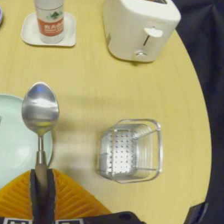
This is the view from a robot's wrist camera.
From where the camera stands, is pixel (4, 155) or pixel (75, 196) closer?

pixel (75, 196)

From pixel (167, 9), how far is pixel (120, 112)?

25.3 centimeters

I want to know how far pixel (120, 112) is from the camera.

35.8 centimeters

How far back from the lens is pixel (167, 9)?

27.2 centimeters

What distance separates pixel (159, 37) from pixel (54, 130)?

27.7 centimeters

